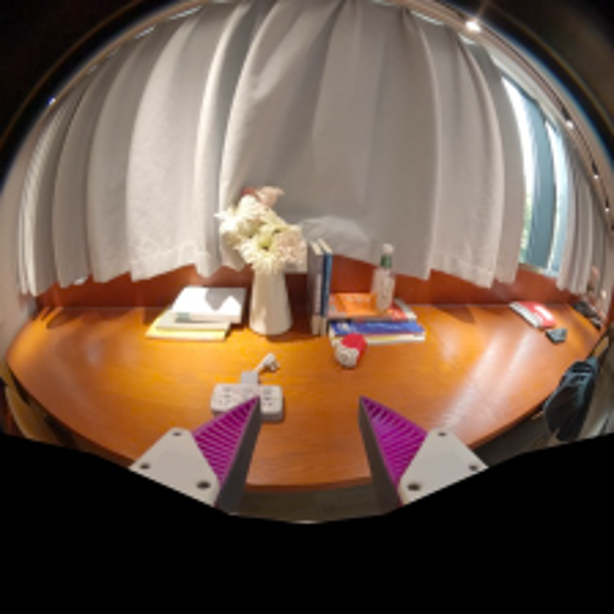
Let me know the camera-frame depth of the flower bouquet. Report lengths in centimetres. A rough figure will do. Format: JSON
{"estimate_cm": 53}

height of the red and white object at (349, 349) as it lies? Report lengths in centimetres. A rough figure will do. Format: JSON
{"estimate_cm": 6}

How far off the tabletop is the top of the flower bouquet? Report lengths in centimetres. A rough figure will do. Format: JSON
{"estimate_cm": 38}

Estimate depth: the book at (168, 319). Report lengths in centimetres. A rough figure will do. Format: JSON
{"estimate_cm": 68}

